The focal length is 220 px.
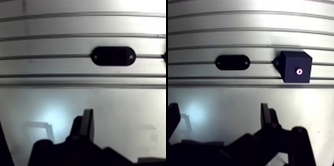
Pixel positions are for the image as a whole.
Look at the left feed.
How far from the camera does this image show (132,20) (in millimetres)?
466

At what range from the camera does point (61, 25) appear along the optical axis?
49.1cm

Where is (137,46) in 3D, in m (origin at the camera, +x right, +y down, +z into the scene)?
(0.126, -0.086, 0.489)

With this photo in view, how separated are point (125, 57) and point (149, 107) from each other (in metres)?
0.153

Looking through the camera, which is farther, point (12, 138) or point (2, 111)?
point (12, 138)

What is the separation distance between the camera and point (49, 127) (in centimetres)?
59.9

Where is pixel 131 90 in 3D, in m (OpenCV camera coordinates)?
(0.121, 0.019, 0.527)

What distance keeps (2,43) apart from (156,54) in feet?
1.270

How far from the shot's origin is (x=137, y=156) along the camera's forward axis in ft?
2.010

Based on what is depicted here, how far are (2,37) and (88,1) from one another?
23.3 cm

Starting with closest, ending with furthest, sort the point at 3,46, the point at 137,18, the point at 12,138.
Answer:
the point at 137,18
the point at 3,46
the point at 12,138

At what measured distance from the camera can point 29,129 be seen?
1.998ft

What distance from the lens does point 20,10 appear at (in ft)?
1.596

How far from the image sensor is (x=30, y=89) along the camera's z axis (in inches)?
21.82

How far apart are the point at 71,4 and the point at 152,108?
0.331m

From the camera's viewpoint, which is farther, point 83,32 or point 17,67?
point 17,67

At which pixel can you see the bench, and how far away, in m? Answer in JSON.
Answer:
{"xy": [113, 101], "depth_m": 0.547}

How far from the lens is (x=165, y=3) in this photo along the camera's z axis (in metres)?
0.439
